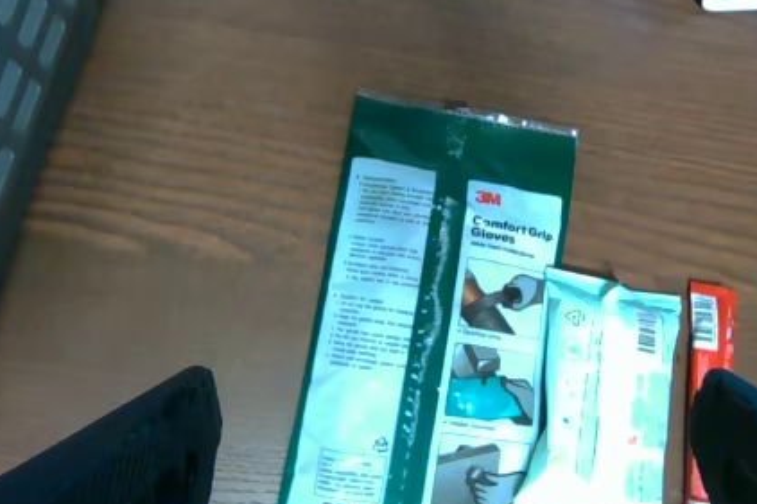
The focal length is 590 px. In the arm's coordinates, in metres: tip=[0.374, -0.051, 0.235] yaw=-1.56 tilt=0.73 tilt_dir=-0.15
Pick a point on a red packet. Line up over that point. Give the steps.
Red packet: pixel (711, 298)
Going straight down, the gripper lands at: (385, 364)
Gap right in the picture ≈ 0.197 m
Gap up in the picture ≈ 0.040 m
Picture right, in the arm's axes = (cos(yaw), sin(yaw)) = (cos(-1.56), sin(-1.56)) = (0.011, -1.000)
Picture up, in the arm's axes = (-sin(yaw), cos(yaw)) = (1.000, 0.011)
Move = gap right × picture right + gap up × picture up = 0.197 × (0.011, -1.000) + 0.040 × (1.000, 0.011) = (0.042, -0.197) m
New position = tip + move = (0.374, -0.051) + (0.042, -0.197) = (0.416, -0.248) m
Distance to move = √(0.042² + (-0.197)²) = 0.201 m
Already lined up (within 0.02 m)? 0.201 ≥ 0.02, so no
